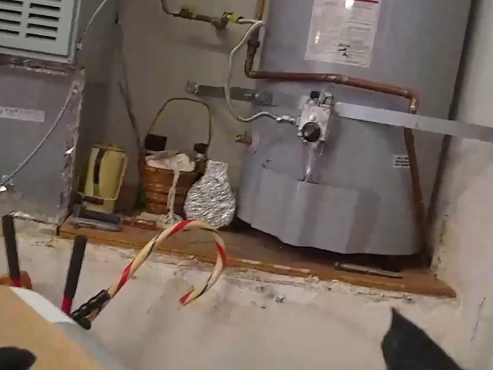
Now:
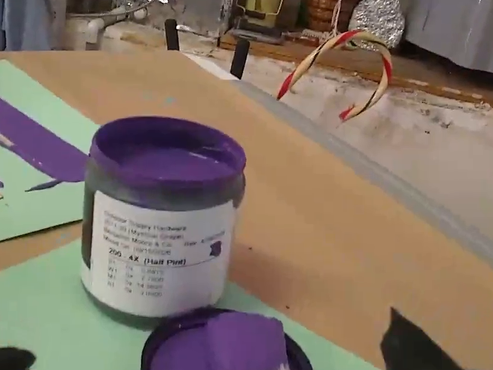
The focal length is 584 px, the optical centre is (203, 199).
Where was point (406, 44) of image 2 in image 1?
[238, 222]
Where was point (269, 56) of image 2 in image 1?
[109, 244]
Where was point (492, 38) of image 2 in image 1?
[313, 218]
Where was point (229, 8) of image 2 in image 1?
[68, 195]
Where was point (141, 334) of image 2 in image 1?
out of view
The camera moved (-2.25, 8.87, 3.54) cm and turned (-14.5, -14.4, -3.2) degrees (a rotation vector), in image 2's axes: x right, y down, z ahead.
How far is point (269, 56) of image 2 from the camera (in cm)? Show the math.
Match in image 1: (109, 244)
Lens distortion: small
Corrected for the turn = (109, 244) rotated by (14.5, 14.4, 3.2) degrees = (259, 93)
Parallax in y = 93 - 56 = 37 px
Pixels from centre = 93 - 199 = -106 px
Depth = (focal length * move down - pixels from centre * move ahead) / parallax = (584 * 8.87 - (-106) * 3.54) / 37 = (5180.08 - (-375.24)) / 37 = 5555.32 / 37 = 150.1 cm
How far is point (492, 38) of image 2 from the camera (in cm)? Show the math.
Match in image 1: (313, 218)
Lens distortion: too large to triangulate
Estimated depth: about 144.2 cm
